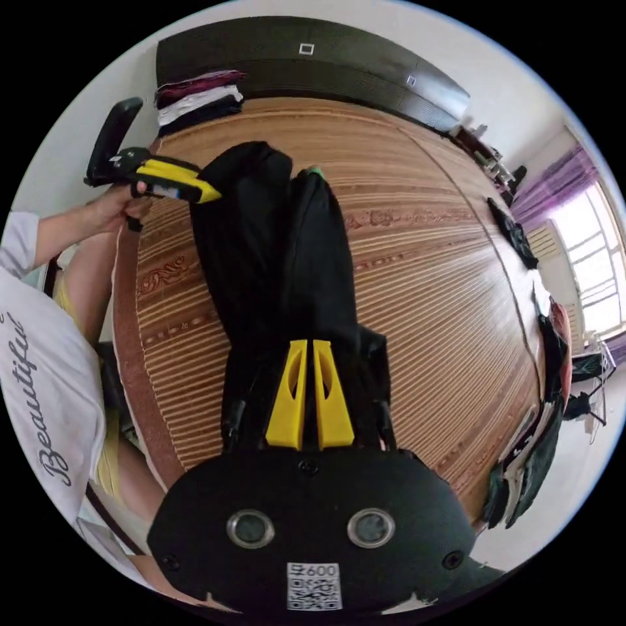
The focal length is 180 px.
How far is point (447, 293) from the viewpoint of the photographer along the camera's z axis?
315mm

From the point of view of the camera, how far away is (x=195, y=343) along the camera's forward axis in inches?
8.06

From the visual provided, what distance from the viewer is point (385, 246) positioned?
0.998 feet

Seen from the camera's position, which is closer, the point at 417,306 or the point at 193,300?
the point at 193,300

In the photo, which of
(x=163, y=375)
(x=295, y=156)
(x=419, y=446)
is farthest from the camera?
(x=295, y=156)

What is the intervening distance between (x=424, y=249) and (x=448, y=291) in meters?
0.101

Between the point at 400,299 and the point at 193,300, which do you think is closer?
the point at 193,300

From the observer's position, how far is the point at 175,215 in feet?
0.741

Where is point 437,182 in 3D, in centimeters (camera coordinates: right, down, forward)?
(39.9, -44.1, 41.1)

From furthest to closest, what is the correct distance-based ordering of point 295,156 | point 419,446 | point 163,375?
point 295,156, point 419,446, point 163,375

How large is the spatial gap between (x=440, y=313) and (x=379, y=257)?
161 mm

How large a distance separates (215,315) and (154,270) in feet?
0.431

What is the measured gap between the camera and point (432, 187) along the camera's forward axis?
0.394 meters

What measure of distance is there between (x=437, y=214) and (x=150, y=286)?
0.629 metres

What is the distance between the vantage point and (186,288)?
8.41 inches

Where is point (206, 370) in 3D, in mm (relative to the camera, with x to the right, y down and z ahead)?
(-135, 63, 202)

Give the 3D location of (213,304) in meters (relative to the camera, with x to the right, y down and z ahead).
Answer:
(-0.130, -0.020, 0.217)

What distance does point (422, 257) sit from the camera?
31.8cm

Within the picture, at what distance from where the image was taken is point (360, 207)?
31.4cm

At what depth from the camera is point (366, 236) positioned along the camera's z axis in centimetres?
30.1

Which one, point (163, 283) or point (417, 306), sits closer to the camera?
point (163, 283)

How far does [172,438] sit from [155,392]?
2.71 inches

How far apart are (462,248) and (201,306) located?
57.9 cm
